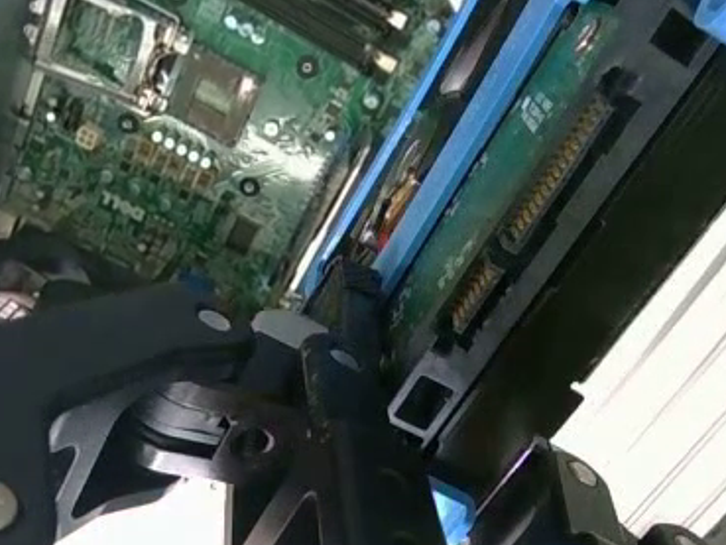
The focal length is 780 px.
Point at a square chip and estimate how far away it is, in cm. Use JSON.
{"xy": [213, 95], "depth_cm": 42.3}
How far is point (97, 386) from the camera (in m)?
0.088
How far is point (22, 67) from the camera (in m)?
0.408
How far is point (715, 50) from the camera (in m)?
0.104
